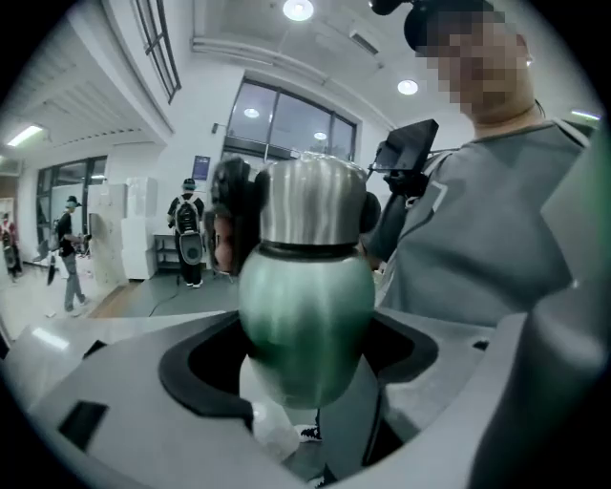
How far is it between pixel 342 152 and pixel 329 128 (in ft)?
2.607

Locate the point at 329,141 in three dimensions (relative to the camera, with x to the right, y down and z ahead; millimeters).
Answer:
(742, -2862, 3586)

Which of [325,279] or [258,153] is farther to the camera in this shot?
[258,153]

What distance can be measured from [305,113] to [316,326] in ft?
15.058

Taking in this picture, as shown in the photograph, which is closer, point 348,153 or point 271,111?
point 271,111

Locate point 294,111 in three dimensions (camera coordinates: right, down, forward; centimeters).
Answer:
(-23.5, -333.7, 291.5)

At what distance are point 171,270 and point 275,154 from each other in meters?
3.197

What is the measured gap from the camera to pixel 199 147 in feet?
6.689

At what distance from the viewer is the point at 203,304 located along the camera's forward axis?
62.28 inches

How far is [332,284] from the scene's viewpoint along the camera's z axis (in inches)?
3.80

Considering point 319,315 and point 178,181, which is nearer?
point 319,315

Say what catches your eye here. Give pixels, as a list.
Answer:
- lid (310, 203)

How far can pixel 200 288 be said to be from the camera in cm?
190.1

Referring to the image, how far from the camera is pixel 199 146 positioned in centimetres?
203.4

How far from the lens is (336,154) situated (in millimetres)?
3781

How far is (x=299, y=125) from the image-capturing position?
3073 millimetres

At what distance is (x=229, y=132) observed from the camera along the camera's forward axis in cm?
237.5

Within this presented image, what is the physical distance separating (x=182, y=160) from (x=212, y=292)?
2.400 m
